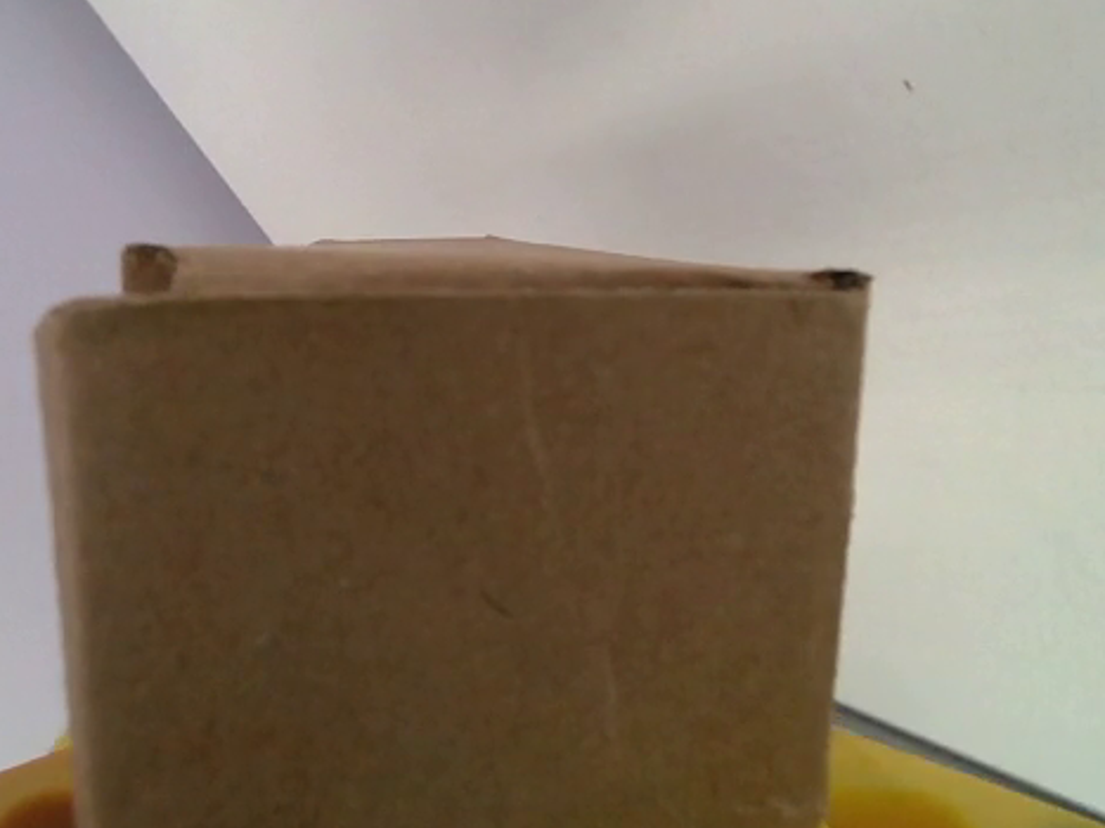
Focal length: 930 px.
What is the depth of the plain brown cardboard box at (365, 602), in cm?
5.6
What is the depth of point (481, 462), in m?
0.053
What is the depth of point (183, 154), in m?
0.658
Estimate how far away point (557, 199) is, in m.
0.338
